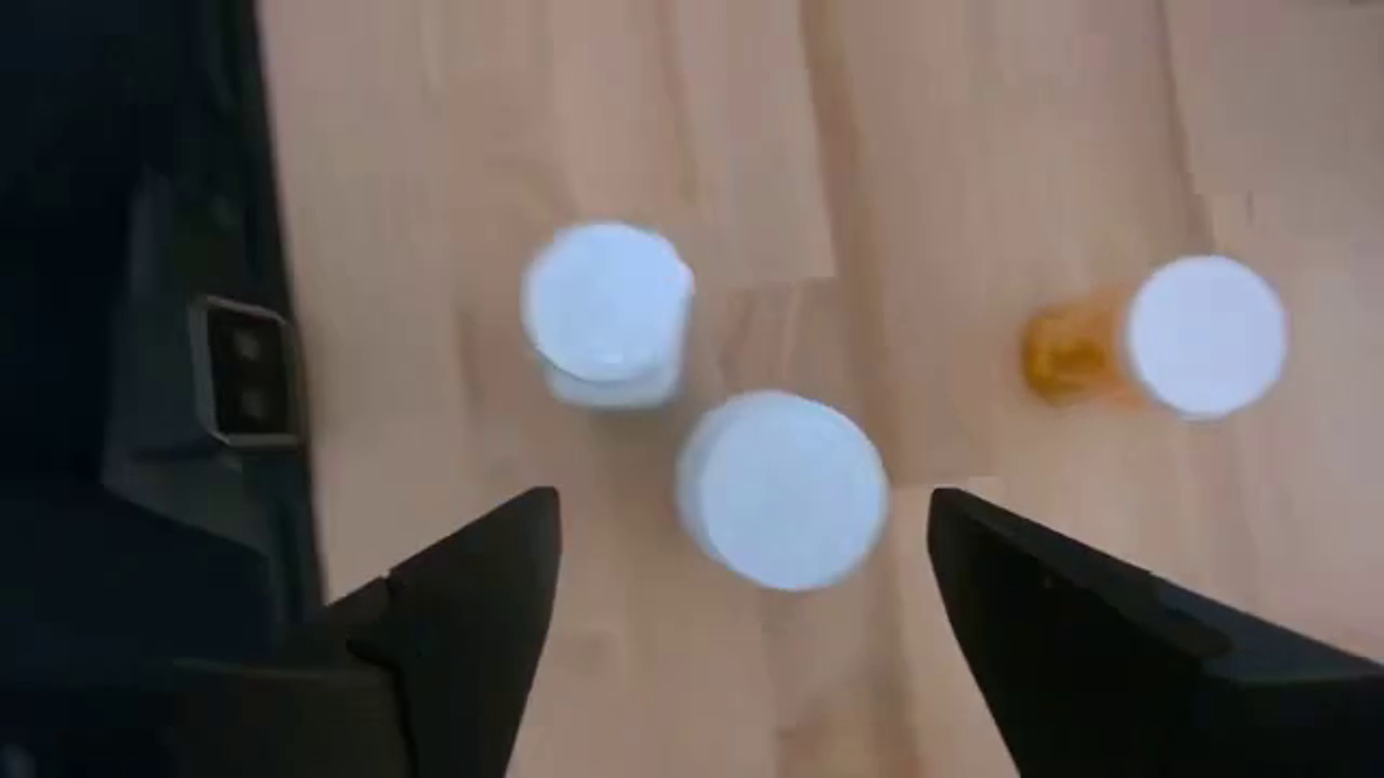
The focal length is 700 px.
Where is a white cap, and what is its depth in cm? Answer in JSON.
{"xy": [1207, 320], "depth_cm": 19.0}
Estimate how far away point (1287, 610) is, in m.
0.257
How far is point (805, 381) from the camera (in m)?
0.252
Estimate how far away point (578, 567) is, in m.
0.247
